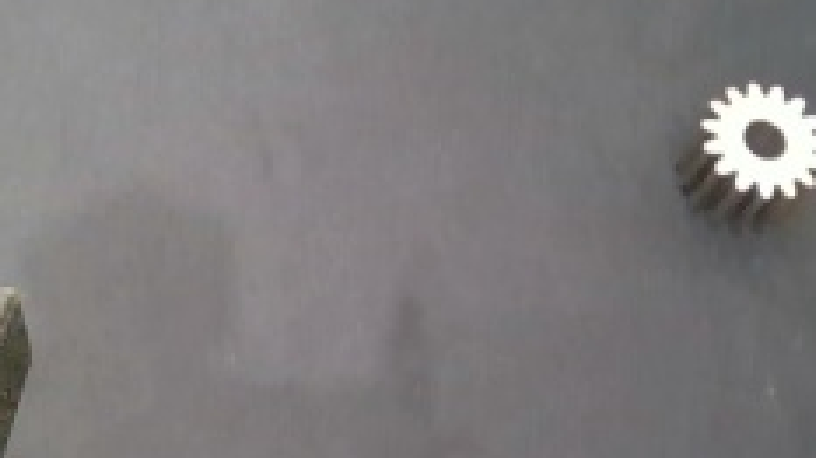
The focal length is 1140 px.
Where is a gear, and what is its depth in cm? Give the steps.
Pixel: (758, 159)
Edge pixels: (731, 210), (787, 98)
Size in pixels = sqrt((787 - 731)**2 + (210 - 98)**2) = 125 px
True size ~ 4.3 cm
Depth = focal length * true size / size in pixels = 1140 * 4.3 / 125 = 39.2 cm
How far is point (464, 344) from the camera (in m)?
0.367
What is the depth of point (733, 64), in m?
0.414
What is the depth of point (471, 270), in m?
0.376
